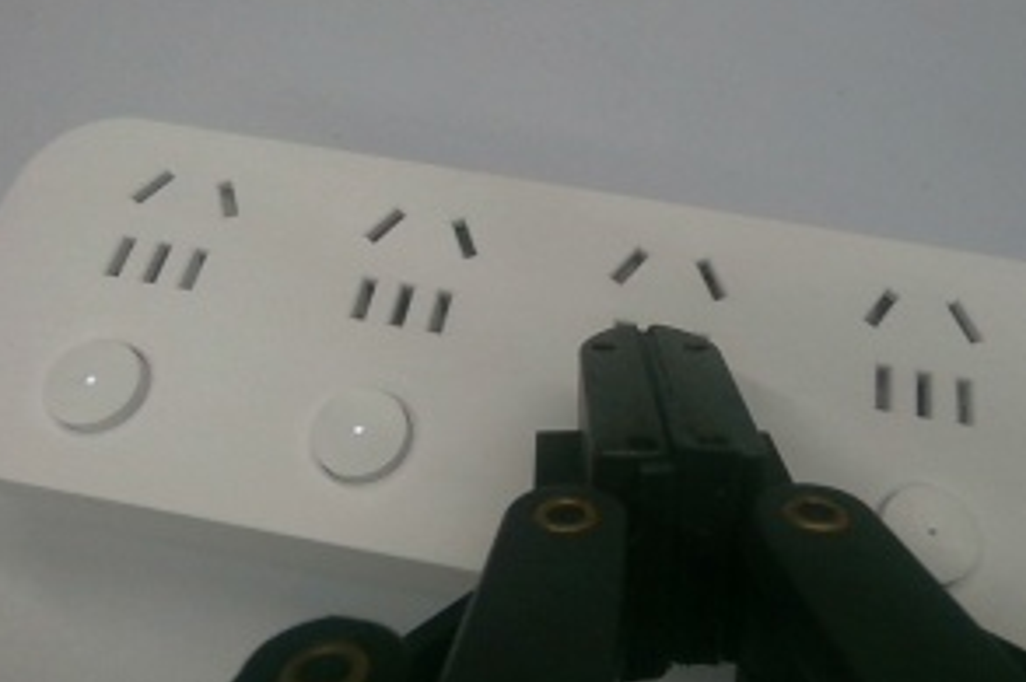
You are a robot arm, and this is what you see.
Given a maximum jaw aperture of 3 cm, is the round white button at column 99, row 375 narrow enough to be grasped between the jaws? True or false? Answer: true
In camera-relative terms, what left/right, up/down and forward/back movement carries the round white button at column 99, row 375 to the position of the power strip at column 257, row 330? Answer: 2.2 cm to the right; 0.7 cm up; 0.5 cm forward
